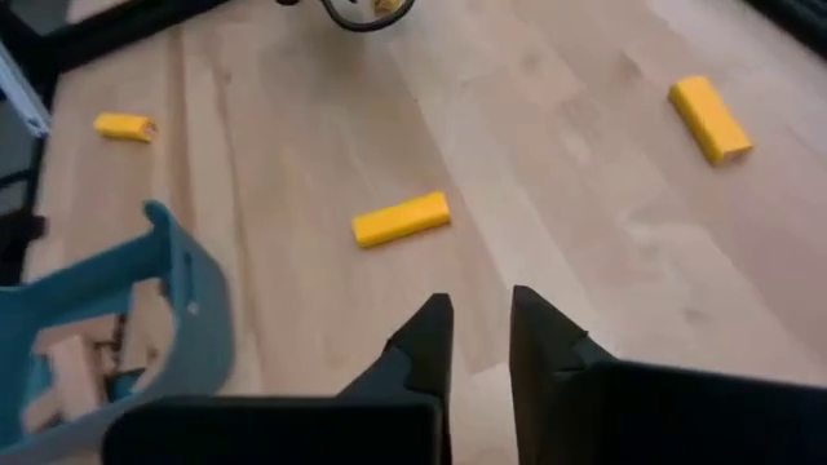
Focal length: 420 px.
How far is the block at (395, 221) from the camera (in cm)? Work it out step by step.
True size ~ 7.4 cm
Endpoints: (356, 235), (447, 205)
Size in the image = sqrt((447 - 356)**2 + (235 - 205)**2) = 96 px
Depth = focal length * true size / size in the image = 420 * 7.4 / 96 = 32.4 cm
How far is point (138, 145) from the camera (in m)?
0.458
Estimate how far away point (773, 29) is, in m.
0.347
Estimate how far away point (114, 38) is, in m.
0.551
